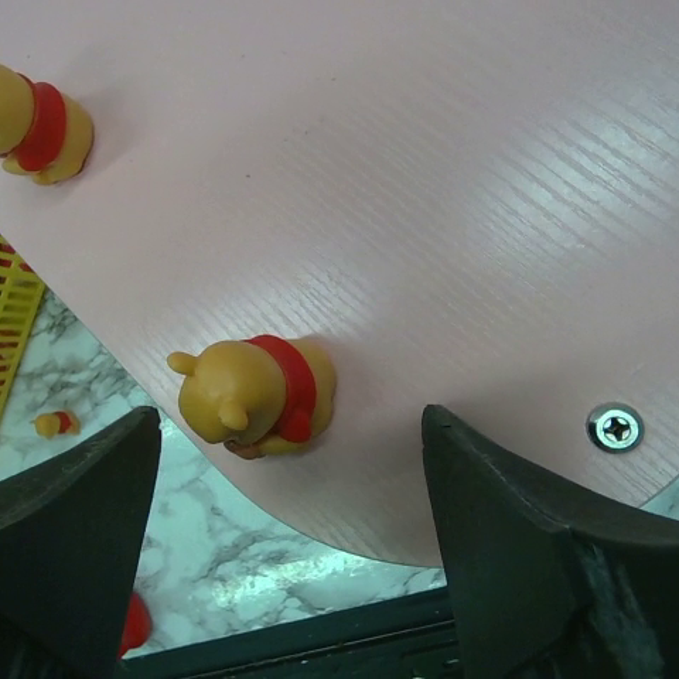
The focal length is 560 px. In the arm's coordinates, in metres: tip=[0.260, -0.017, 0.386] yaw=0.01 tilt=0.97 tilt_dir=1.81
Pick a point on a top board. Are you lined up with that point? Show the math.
Top board: pixel (422, 170)
Where the gripper would land, going straight down: (289, 415)
Error right in the picture ≈ 0.036 m
Error up in the picture ≈ 0.067 m
Picture right, in the arm's axes = (cos(yaw), sin(yaw)) = (cos(0.01), sin(0.01)) = (1.000, 0.010)
Picture up, in the arm's axes = (-sin(yaw), cos(yaw)) = (-0.010, 1.000)
Move = error right × picture right + error up × picture up = 0.036 × (1.000, 0.010) + 0.067 × (-0.010, 1.000) = (0.035, 0.067) m
Goal = tip + move = (0.260, -0.017) + (0.035, 0.067) = (0.295, 0.050) m
Distance to move = √(0.035² + 0.067²) = 0.076 m
Lined up (within 0.02 m)? 0.076 ≥ 0.02, so no
